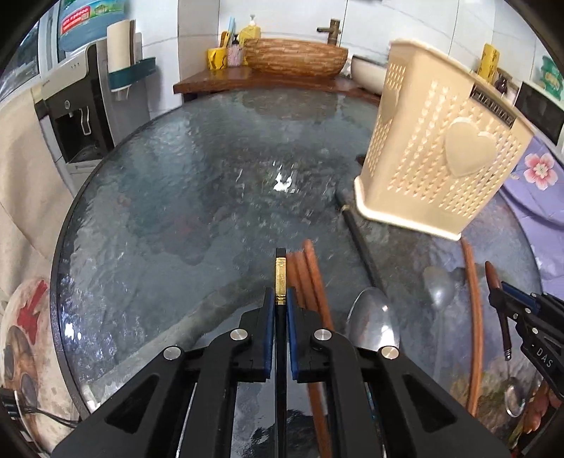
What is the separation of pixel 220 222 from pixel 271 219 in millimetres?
42

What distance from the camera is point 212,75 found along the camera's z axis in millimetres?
612

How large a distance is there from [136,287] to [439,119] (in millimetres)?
244

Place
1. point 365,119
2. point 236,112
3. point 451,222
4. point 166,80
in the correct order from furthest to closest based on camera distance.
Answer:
point 166,80, point 365,119, point 236,112, point 451,222

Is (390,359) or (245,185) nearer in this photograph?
(390,359)

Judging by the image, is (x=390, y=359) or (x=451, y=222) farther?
(x=451, y=222)

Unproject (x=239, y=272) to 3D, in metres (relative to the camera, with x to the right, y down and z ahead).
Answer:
(-0.029, 0.030, 0.145)

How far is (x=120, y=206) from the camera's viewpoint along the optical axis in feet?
0.578

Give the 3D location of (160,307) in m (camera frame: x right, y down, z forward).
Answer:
(-0.081, 0.051, 0.122)

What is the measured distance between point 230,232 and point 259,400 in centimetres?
12.1

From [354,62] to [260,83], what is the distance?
0.339m

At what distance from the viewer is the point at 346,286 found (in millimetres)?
145

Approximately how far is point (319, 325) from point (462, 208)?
0.183 meters

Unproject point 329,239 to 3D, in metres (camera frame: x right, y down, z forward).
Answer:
(0.038, 0.009, 0.170)

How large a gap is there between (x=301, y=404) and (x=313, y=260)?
0.313 ft

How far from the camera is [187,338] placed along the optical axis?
0.111 meters

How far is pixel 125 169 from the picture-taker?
0.714 ft

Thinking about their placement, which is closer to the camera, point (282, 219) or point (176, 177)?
point (282, 219)

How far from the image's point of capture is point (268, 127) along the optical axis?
0.980 ft

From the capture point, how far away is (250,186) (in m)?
0.204

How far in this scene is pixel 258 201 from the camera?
0.192 m

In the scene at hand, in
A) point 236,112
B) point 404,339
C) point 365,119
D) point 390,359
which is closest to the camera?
point 390,359

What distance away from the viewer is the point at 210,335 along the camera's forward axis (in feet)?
0.375
